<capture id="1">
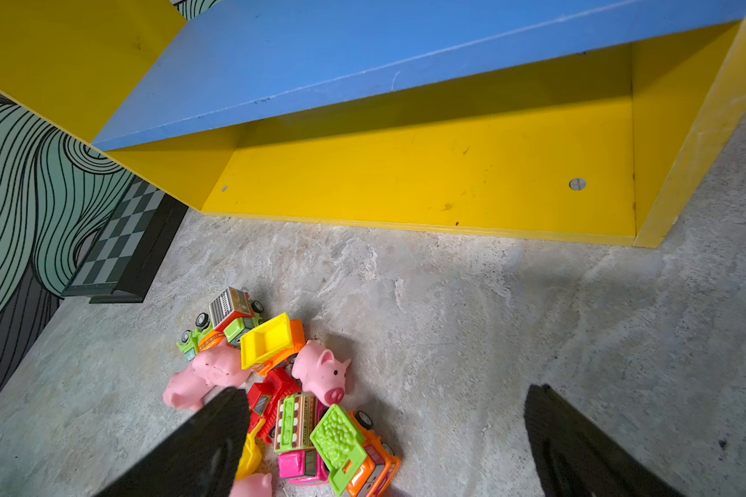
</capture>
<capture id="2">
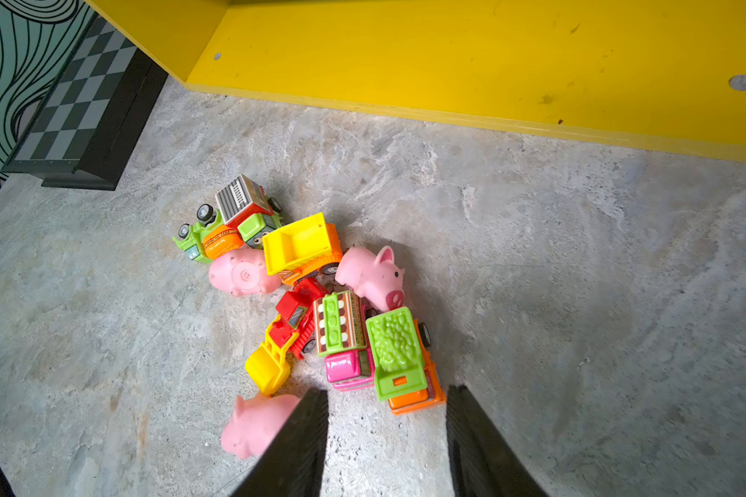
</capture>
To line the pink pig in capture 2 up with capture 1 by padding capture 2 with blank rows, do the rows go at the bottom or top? Top
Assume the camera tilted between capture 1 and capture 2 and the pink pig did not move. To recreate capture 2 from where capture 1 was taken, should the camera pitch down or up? Down
